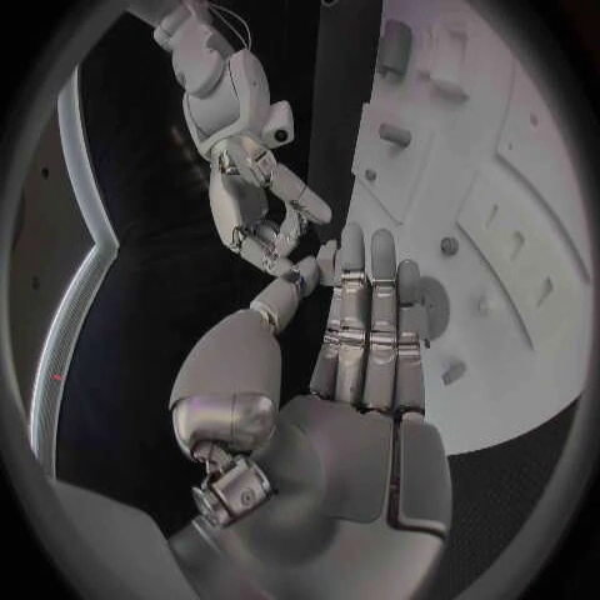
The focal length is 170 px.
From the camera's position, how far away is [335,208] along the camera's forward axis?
417mm

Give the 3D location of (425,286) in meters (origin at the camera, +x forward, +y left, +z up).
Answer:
(0.159, -0.136, 0.012)

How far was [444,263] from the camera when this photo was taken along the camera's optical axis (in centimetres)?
14.0

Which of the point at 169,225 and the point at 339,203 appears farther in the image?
the point at 169,225

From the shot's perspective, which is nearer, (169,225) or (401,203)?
(401,203)

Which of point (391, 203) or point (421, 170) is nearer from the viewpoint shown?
point (421, 170)

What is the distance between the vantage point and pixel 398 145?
156 millimetres

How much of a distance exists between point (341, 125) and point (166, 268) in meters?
1.189

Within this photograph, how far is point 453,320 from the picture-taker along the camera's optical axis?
13.4 centimetres

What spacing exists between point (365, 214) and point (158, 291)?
113.3cm

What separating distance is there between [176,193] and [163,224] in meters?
0.342

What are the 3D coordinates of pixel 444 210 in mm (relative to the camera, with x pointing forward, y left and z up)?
(128, -144, 73)

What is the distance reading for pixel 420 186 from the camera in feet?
0.494

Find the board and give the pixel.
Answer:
(500, 188)

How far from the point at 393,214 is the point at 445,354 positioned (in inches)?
6.08

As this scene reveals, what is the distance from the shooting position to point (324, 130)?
0.384 m

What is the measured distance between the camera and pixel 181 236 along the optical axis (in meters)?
1.103

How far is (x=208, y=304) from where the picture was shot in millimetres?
783
